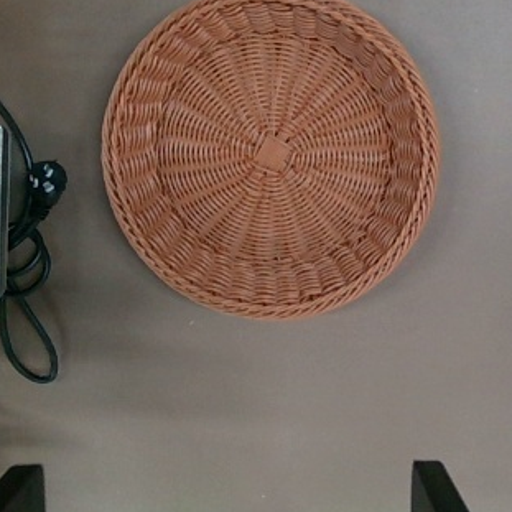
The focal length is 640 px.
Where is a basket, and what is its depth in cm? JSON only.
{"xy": [272, 135], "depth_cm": 58.2}
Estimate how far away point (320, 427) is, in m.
0.668
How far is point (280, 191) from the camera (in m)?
0.594
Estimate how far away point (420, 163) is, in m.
0.554
